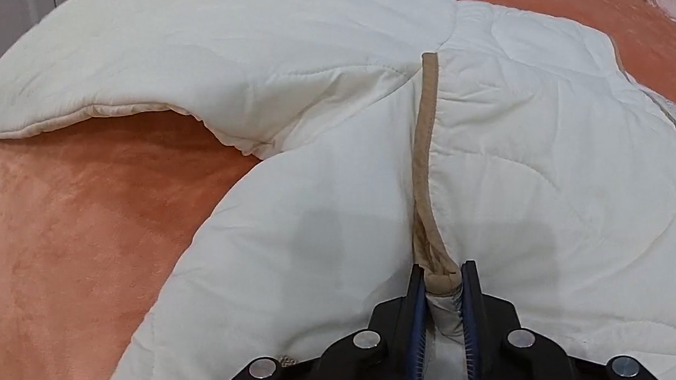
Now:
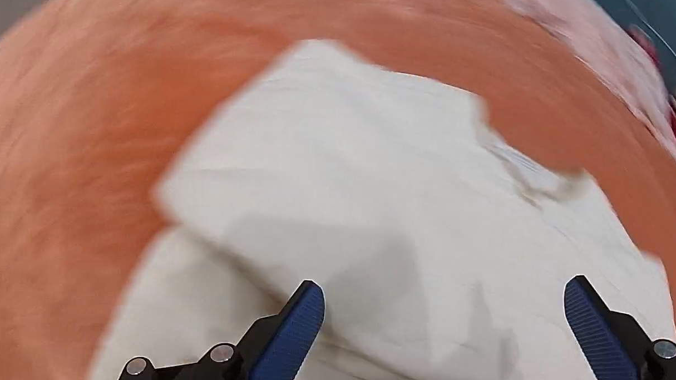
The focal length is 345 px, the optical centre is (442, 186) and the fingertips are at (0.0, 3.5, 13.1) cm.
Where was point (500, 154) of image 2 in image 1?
[651, 97]
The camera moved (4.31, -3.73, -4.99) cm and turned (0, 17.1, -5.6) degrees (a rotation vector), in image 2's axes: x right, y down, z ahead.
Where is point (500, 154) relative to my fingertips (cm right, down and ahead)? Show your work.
In image 1: (651, 97)
Lens distortion: too large to triangulate
Depth by eye ≈ 36.1 cm
Right of the camera = (x - centre x) · depth / focal length = (500 - 442) · 36.1 / 345 = 6.1 cm
Down from the camera = (y - centre y) · depth / focal length = (154 - 186) · 36.1 / 345 = -3.3 cm
From the fingertips = (right, down, depth) - fingertips = (6.1, -3.3, 36.1) - (0.0, 3.5, 13.1) = (6.1, -6.8, 23.0) cm
Between the fingers? no
